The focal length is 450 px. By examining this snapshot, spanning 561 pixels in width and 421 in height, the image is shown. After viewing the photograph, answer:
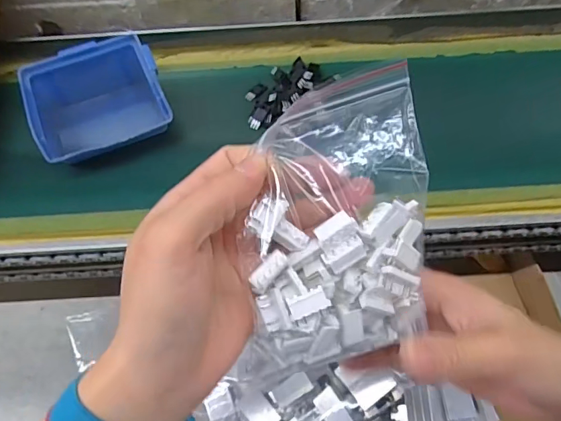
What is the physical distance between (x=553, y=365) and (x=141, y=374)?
0.606 feet

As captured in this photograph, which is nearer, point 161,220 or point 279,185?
point 161,220

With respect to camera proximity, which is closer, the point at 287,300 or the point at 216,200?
the point at 216,200

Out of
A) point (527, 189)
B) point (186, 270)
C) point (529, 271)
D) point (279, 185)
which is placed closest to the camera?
point (186, 270)

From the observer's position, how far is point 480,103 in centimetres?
50.1

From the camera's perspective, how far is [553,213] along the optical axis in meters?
0.337

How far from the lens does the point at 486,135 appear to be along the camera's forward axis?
1.664 feet

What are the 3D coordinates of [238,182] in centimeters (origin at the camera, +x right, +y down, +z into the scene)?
(-1.8, -1.2, 19.2)

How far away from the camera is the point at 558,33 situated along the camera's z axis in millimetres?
424

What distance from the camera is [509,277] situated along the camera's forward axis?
0.425m

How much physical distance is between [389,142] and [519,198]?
0.189 metres

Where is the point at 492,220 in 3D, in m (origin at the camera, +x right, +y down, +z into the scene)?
(0.158, 0.007, 0.339)

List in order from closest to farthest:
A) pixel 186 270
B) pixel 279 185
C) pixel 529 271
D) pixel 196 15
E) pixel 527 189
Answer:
pixel 186 270, pixel 279 185, pixel 527 189, pixel 529 271, pixel 196 15

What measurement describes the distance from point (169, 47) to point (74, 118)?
0.108 meters

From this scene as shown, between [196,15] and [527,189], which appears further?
[196,15]

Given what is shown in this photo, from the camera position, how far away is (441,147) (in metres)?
0.532

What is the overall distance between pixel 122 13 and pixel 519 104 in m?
0.434

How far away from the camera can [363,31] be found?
1.409 feet

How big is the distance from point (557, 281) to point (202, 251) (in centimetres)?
38.2

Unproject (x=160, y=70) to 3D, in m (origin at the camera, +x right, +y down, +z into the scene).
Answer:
(-0.111, -0.130, 0.420)

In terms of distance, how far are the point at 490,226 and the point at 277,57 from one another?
0.241 m

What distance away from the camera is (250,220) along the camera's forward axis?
0.200 meters

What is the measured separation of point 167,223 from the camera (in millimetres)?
177
